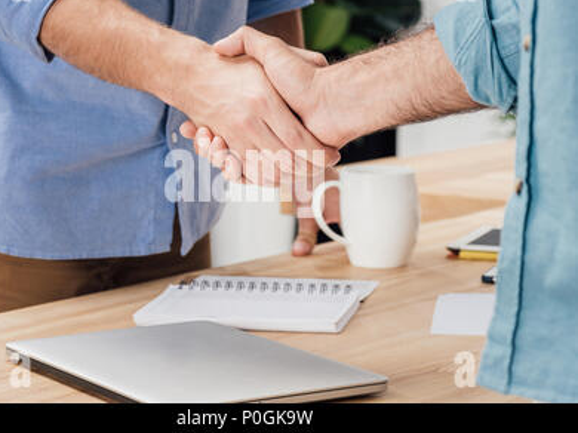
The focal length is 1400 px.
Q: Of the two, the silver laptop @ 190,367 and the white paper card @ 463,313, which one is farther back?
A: The white paper card is further.
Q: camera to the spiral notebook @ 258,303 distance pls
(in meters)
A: Close to 1.34m.
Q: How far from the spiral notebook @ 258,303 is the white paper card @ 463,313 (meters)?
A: Estimated: 0.19m.
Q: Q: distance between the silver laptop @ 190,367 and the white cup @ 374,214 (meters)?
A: Roughly 0.45m in a straight line.
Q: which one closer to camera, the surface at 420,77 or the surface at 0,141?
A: Closer: the surface at 420,77
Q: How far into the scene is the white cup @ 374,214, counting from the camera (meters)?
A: Depth: 1.52m.
